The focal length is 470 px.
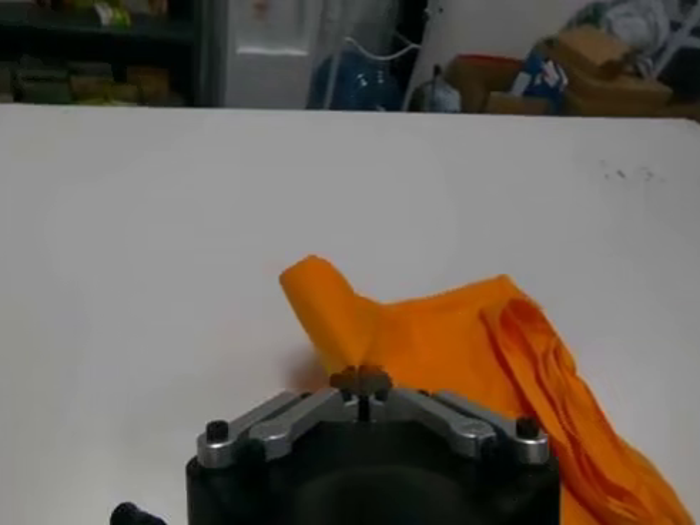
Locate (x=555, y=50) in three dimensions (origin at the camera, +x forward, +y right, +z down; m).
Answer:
(2.225, 0.963, -0.993)

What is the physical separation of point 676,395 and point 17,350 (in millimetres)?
505

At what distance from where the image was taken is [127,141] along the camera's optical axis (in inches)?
18.68

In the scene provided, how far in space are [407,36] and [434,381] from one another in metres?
1.814

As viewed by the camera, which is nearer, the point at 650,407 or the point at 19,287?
the point at 19,287

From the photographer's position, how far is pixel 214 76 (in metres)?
1.597

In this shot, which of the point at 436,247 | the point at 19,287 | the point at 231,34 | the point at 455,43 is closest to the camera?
the point at 19,287

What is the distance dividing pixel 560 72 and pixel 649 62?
613 millimetres

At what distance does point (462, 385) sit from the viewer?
35.4 centimetres

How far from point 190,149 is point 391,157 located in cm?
23.0

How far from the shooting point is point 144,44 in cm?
172.0

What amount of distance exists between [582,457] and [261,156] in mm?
401

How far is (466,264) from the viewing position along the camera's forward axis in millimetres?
456

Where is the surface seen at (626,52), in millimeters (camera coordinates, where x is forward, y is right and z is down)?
(2060, 1199, -911)

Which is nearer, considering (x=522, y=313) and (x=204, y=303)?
(x=204, y=303)

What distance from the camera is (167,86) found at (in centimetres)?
174.5

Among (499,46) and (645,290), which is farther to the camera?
(499,46)

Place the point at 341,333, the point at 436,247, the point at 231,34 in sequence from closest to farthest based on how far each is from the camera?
the point at 341,333 → the point at 436,247 → the point at 231,34

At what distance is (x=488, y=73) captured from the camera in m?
2.235

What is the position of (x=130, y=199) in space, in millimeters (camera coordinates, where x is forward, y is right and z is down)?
(418, -200, -57)

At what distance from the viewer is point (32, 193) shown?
1.301 ft

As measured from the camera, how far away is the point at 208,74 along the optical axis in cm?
165.0

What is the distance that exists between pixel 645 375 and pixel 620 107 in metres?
2.180
